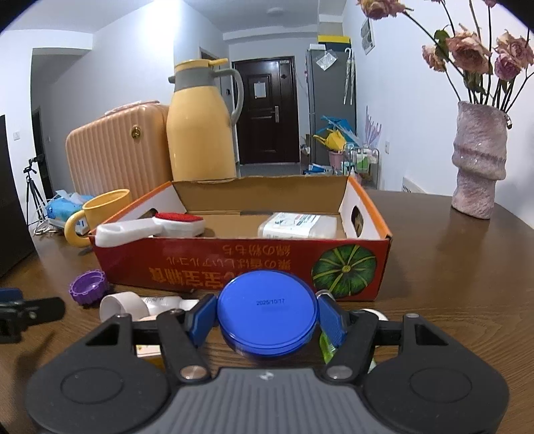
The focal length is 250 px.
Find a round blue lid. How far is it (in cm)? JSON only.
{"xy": [266, 312], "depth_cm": 13.2}
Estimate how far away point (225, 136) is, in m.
0.467
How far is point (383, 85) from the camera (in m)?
1.456
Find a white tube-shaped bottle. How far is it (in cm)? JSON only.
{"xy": [123, 304], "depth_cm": 17.5}
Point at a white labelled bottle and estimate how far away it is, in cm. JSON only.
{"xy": [297, 225], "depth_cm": 28.4}
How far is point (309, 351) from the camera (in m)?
0.183
